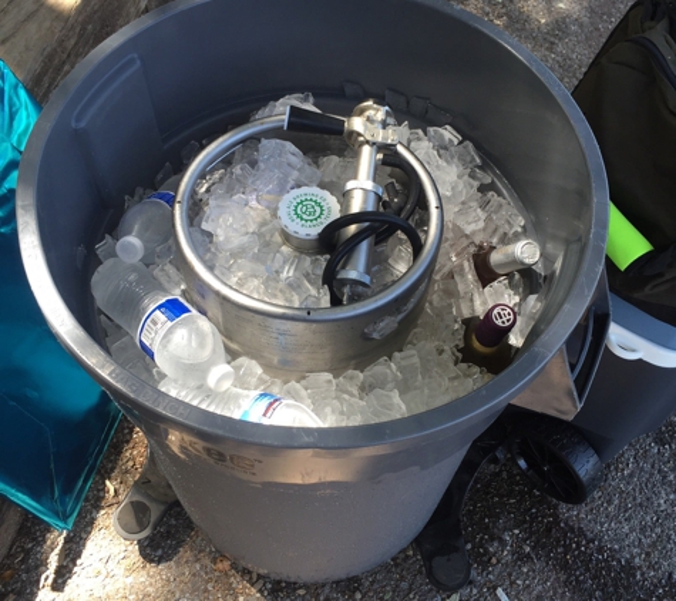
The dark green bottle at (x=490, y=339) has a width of 0.060 meters.
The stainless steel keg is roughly 0.234 meters across.
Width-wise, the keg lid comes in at 0.058 meters.
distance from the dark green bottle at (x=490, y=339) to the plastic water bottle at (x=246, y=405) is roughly 0.228 meters
